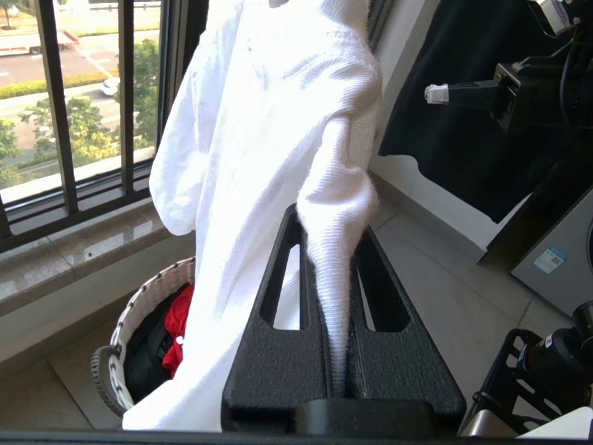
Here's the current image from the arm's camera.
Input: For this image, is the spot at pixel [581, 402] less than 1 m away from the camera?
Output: Yep.
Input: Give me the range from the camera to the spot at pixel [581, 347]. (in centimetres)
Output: 60.5 cm.
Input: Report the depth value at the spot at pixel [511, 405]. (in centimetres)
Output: 62.1 cm.
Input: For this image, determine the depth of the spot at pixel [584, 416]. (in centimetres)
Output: 36.1 cm.
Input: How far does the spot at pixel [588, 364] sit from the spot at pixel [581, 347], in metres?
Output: 0.029 m.
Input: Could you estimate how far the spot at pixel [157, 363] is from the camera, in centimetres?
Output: 68.9 cm.
